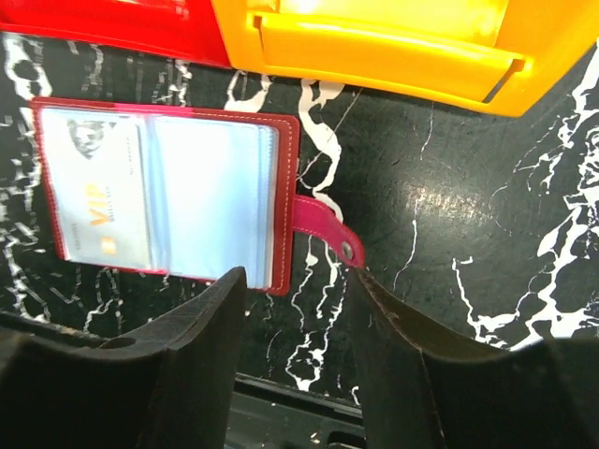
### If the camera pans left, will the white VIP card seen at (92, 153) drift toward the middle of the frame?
yes

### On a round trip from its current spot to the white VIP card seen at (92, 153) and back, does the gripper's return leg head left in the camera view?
no

